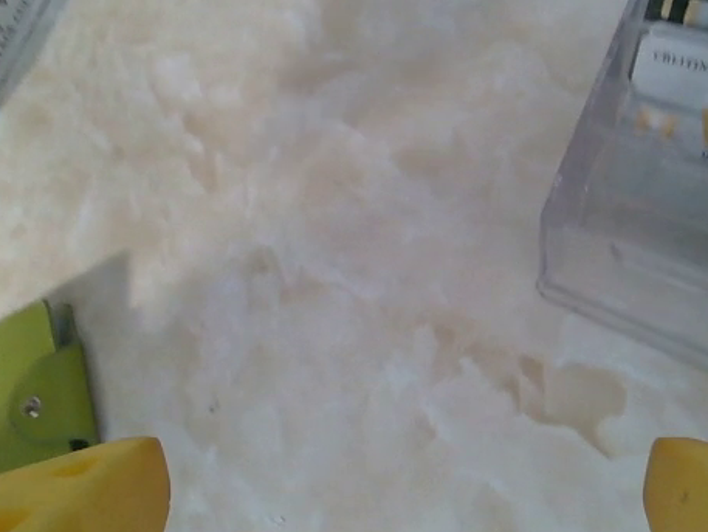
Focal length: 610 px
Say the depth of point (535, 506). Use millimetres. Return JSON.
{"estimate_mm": 214}
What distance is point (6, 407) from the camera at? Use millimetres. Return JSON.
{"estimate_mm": 310}
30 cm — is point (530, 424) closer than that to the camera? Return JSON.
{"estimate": true}
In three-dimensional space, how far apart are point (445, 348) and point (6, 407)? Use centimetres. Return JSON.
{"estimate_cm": 21.7}
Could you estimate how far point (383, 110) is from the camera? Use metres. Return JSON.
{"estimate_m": 0.277}
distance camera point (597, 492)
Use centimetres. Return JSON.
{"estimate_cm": 20.6}
